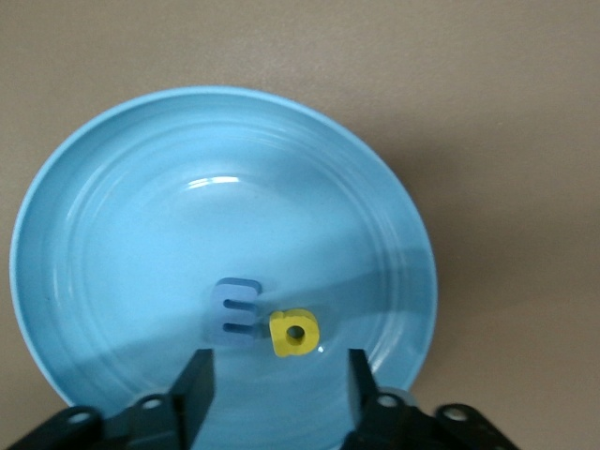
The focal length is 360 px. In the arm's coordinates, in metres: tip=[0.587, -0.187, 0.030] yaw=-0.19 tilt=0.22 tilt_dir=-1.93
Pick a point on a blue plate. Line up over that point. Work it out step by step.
Blue plate: at (113, 187)
Where the gripper would land: (284, 336)
Error right in the image ≈ -0.077 m
Error up in the image ≈ 0.078 m
Image right, in the arm's axes = (cos(yaw), sin(yaw)) = (cos(-0.19), sin(-0.19)) = (0.982, -0.189)
Image up, in the arm's axes = (-sin(yaw), cos(yaw)) = (0.189, 0.982)
Move = error right * image right + error up * image up = -0.077 * (0.982, -0.189) + 0.078 * (0.189, 0.982) = (-0.061, 0.091) m
New position = tip + move = (0.587, -0.187) + (-0.061, 0.091) = (0.526, -0.096) m
Length of the move = sqrt((-0.061)^2 + 0.091^2) = 0.110 m
Lined up before moving (within 0.02 m)? 0.110 >= 0.02, so no
